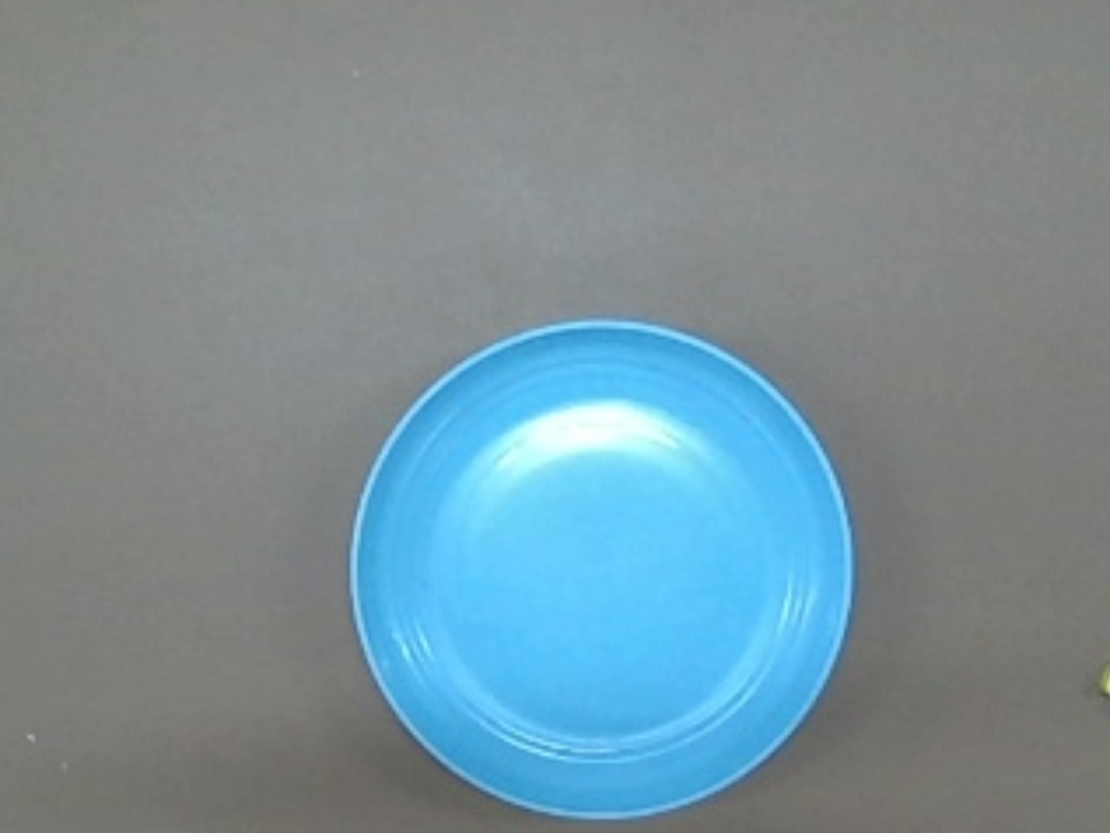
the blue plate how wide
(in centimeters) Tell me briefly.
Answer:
Around 19.7 cm across.
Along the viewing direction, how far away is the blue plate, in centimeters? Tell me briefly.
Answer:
Estimated at 55.2 cm.
